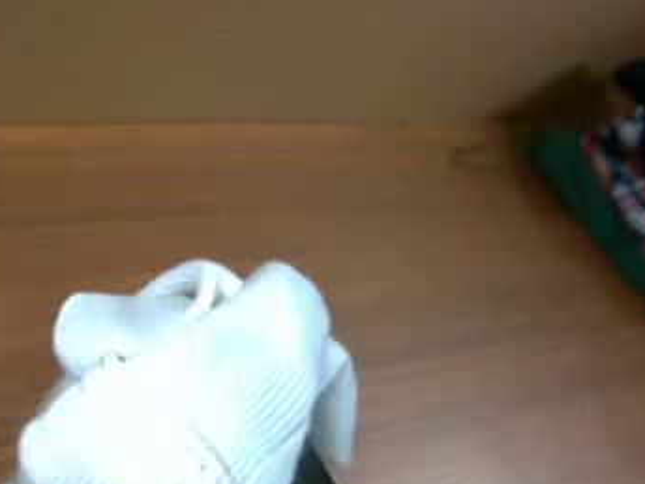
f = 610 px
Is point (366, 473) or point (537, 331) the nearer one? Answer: point (366, 473)
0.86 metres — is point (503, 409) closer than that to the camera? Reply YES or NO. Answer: YES
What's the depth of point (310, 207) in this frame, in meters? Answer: around 0.482 metres
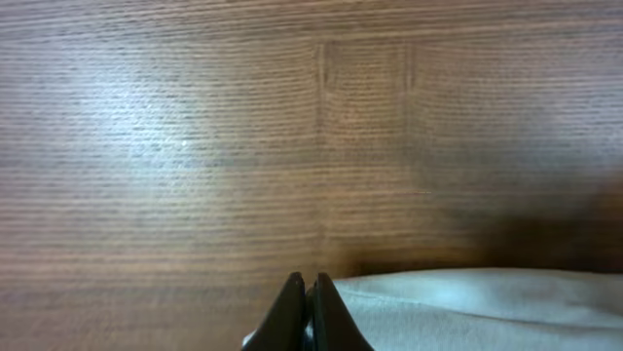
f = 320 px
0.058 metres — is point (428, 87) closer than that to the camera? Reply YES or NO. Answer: NO
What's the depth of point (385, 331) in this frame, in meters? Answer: around 0.121 metres
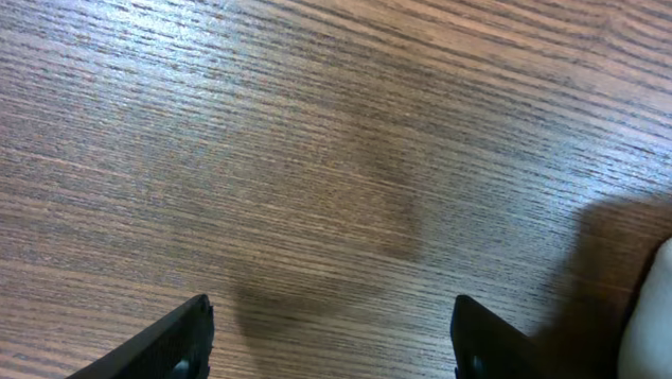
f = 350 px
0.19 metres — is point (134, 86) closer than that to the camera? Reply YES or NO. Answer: YES
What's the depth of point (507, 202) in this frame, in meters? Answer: around 0.106 metres
